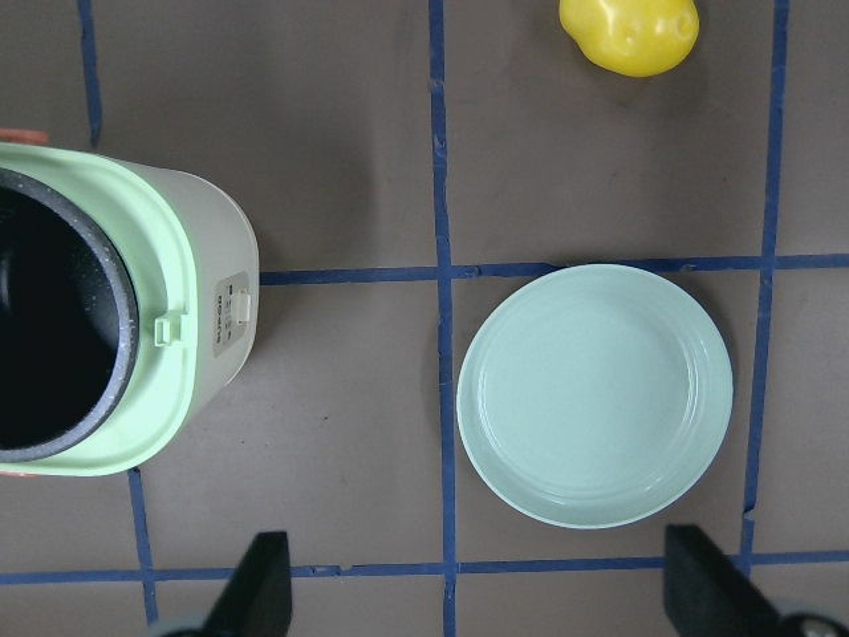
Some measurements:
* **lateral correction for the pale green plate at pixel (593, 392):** right
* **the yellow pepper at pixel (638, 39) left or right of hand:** right
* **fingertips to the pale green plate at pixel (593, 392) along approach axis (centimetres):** 30.2
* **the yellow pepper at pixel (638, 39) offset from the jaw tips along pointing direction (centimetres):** 24.2
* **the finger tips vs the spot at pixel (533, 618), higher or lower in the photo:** higher
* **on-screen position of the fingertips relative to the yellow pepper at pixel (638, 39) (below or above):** below
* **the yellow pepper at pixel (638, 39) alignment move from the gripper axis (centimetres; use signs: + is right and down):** 11.9, -21.1
